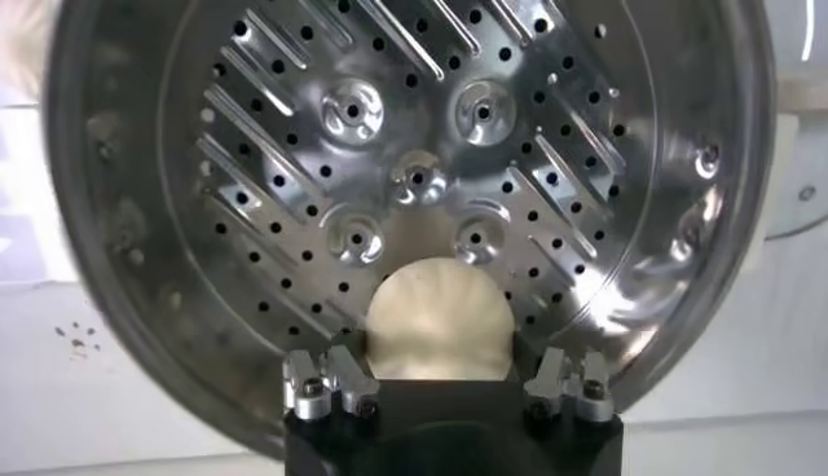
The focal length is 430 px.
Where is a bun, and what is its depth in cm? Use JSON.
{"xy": [437, 320], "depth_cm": 24.0}
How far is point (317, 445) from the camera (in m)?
0.13
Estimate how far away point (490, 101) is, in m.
0.24
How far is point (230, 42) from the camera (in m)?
0.22
